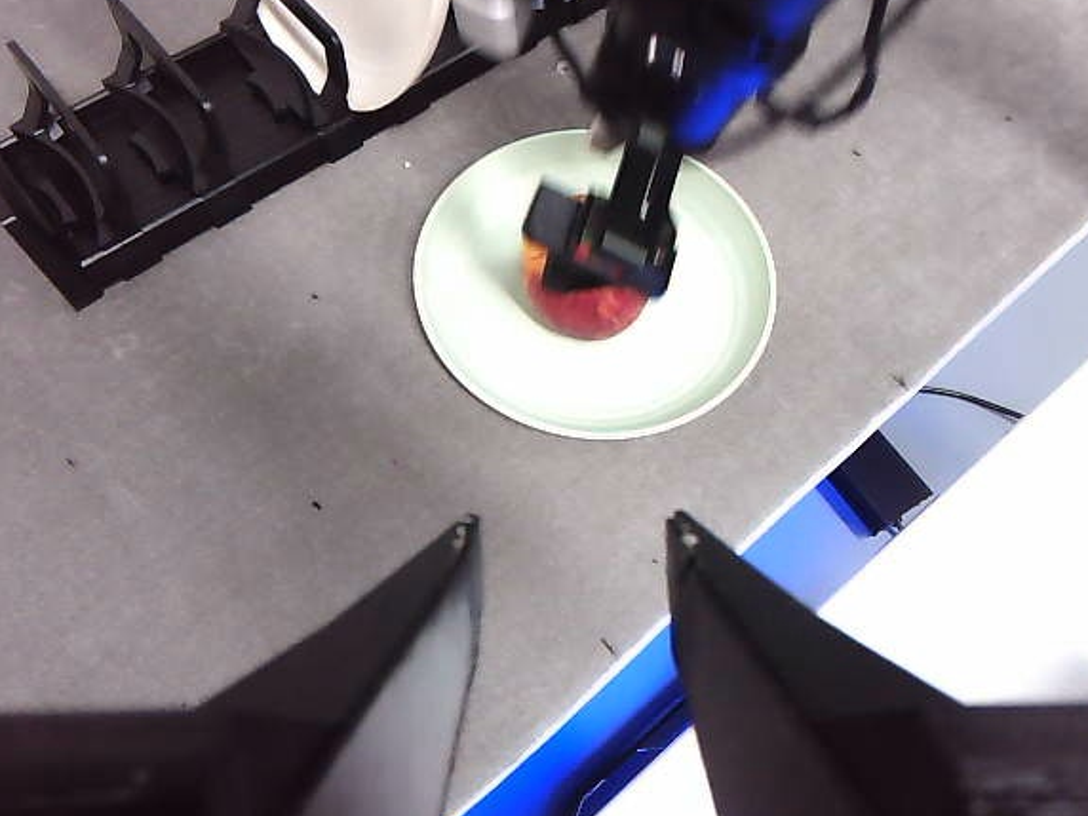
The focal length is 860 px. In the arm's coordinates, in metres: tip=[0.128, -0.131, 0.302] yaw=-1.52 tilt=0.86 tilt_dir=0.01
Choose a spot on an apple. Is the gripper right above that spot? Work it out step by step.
Apple: at (592, 314)
Going straight down, the gripper lands at: (544, 760)
Offset right in the image ≈ 0.020 m
Offset up in the image ≈ 0.198 m
Image right, in the arm's axes = (cos(yaw), sin(yaw)) = (cos(-1.52), sin(-1.52)) = (0.051, -0.999)
Image up, in the arm's axes = (-sin(yaw), cos(yaw)) = (0.999, 0.051)
Move = offset right · image right + offset up · image up = 0.020 · (0.051, -0.999) + 0.198 · (0.999, 0.051) = (0.199, -0.010) m
New position = tip + move = (0.128, -0.131) + (0.199, -0.010) = (0.327, -0.141) m
Distance to move = √(0.199² + (-0.010)²) = 0.199 m
Lined up (within 0.02 m)? 0.199 ≥ 0.02, so no
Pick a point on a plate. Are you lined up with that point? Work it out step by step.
Plate: at (634, 385)
Going straight down, the gripper lands at: (544, 760)
Offset right in the image ≈ 0.045 m
Offset up in the image ≈ 0.183 m
Image right, in the arm's axes = (cos(yaw), sin(yaw)) = (cos(-1.52), sin(-1.52)) = (0.051, -0.999)
Image up, in the arm's axes = (-sin(yaw), cos(yaw)) = (0.999, 0.051)
Move = offset right · image right + offset up · image up = 0.045 · (0.051, -0.999) + 0.183 · (0.999, 0.051) = (0.185, -0.036) m
New position = tip + move = (0.128, -0.131) + (0.185, -0.036) = (0.313, -0.167) m
Distance to move = √(0.185² + (-0.036)²) = 0.188 m
Lined up (within 0.02 m)? 0.188 ≥ 0.02, so no
